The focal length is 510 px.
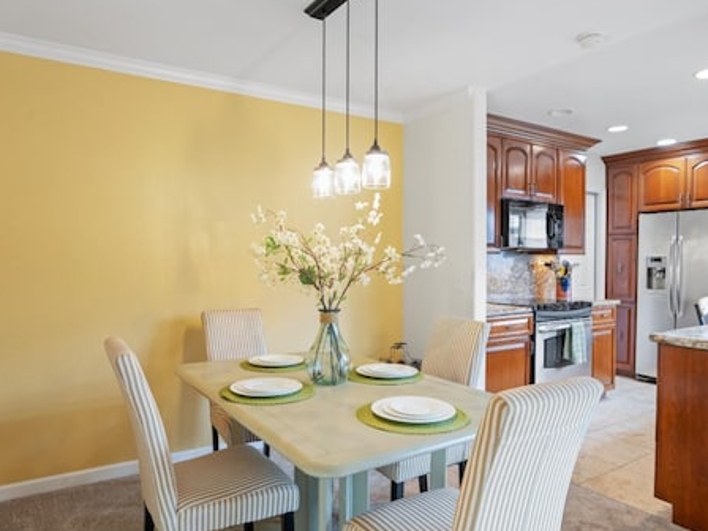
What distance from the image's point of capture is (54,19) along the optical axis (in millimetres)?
2435

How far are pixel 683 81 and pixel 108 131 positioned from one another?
11.4ft

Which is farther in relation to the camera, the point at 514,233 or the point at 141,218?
the point at 514,233

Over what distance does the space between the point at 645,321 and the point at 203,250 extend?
4429mm

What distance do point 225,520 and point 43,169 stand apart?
2.08 metres

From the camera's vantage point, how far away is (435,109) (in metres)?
3.71

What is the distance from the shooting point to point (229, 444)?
2.49 meters

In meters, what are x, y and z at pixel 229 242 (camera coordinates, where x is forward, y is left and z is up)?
(3.28, 0.80, 0.15)

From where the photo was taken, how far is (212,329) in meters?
2.90

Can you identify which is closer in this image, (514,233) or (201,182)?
(201,182)

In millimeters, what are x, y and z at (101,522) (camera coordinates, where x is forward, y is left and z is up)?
(2442, 1204, -1228)

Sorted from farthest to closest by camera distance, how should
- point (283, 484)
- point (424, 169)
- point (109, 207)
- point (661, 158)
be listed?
point (661, 158) → point (424, 169) → point (109, 207) → point (283, 484)

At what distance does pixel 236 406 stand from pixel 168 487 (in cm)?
33

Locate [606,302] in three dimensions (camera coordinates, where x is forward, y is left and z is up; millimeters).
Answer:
(4632, -2273, -335)

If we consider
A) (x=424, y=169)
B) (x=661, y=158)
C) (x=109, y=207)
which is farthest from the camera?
(x=661, y=158)

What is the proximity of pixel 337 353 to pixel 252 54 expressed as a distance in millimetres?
1770

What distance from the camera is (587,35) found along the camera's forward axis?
2.53m

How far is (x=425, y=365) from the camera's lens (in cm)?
277

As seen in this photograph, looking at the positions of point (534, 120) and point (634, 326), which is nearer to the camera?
point (534, 120)

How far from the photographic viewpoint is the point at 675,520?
8.03 ft

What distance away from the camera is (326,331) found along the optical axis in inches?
83.4

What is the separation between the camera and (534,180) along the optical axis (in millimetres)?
4329

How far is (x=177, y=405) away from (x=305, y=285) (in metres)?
1.57
